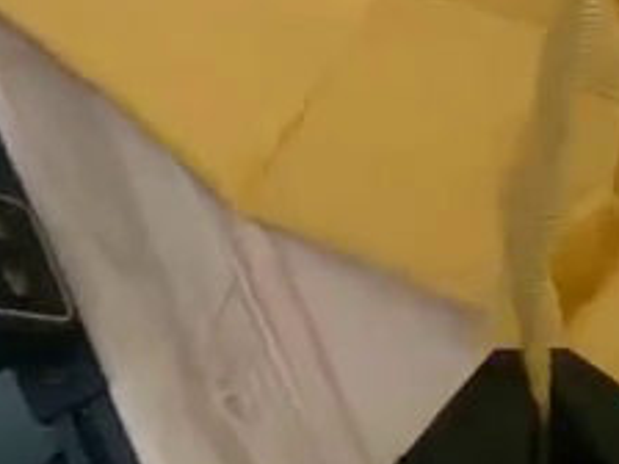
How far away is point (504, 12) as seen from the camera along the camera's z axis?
0.278 metres

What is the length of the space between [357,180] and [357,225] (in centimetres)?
1.4

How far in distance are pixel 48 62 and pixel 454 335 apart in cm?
16.7

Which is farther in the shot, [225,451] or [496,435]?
[225,451]

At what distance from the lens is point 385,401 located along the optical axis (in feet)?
0.867

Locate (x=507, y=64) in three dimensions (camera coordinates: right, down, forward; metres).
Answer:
(0.062, -0.052, 0.274)

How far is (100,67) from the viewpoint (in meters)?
0.312

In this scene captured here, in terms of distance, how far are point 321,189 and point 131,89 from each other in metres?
0.075

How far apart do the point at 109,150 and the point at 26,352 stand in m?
0.071

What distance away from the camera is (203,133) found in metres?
0.298

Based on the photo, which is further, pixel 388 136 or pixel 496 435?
pixel 388 136

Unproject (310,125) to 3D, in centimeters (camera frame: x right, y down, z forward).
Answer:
(0.2, -3.4, 28.9)

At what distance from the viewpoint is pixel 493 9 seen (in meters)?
0.279

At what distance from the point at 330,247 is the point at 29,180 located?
0.105 m

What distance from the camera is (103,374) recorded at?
11.37 inches

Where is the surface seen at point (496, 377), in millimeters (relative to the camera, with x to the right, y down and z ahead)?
(20, 15, 92)

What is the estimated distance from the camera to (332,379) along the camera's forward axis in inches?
10.61

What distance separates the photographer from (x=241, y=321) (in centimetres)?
28.1

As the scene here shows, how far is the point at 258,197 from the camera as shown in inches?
11.33

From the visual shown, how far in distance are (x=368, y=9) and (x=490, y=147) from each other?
0.063 meters

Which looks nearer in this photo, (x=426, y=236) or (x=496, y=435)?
(x=496, y=435)
